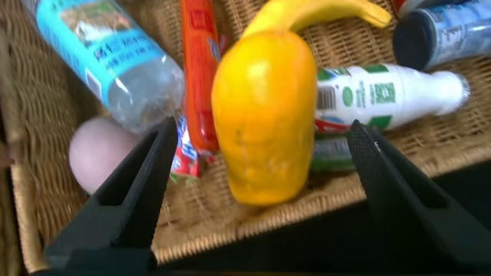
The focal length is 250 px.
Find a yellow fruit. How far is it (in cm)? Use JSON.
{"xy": [265, 84], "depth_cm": 11.8}
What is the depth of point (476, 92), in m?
0.22
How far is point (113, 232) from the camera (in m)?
0.07
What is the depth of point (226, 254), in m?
0.21
